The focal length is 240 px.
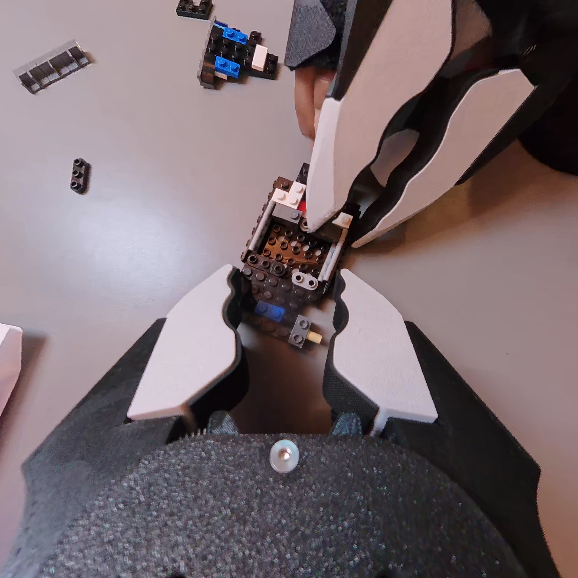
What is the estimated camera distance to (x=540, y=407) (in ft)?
0.428

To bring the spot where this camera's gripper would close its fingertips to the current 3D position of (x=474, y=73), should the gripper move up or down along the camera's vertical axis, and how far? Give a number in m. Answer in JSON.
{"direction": "up", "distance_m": 0.074}

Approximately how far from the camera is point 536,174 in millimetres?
157

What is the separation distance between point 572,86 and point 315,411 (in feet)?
0.804

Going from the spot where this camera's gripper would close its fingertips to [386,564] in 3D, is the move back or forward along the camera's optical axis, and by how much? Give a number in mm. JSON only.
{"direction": "back", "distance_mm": 107}

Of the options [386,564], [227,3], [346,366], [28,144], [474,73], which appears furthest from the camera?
[227,3]

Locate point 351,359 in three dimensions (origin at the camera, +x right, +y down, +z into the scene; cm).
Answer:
(1.9, 2.2, 7.5)

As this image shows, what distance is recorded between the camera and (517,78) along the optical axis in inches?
3.64

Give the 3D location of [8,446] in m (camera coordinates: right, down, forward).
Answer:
(-0.150, 0.084, 0.130)

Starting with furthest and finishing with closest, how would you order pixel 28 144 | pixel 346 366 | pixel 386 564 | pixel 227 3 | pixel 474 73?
1. pixel 227 3
2. pixel 28 144
3. pixel 474 73
4. pixel 346 366
5. pixel 386 564

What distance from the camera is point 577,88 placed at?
0.146 metres

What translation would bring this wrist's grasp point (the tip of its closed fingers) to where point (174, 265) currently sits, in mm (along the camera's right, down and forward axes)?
(-69, -5, 6)

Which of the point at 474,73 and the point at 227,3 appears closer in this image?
the point at 474,73

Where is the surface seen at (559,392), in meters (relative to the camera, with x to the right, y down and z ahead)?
(0.147, 0.056, 0.132)

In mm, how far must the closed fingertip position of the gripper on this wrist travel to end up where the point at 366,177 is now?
84

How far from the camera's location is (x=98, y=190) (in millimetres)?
160

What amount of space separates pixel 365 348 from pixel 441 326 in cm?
8.8

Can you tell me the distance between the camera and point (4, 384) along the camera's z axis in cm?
13.1

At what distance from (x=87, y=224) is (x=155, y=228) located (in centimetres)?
4.4

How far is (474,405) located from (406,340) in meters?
0.025

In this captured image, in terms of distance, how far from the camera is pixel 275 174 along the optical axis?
0.161m

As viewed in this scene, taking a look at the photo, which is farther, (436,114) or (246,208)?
(246,208)

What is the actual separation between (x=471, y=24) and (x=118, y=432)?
180 mm

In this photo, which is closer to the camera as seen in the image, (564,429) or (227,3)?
(564,429)

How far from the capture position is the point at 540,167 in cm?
15.9

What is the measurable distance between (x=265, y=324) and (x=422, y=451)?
9.5 cm

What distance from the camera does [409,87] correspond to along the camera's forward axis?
0.088 meters
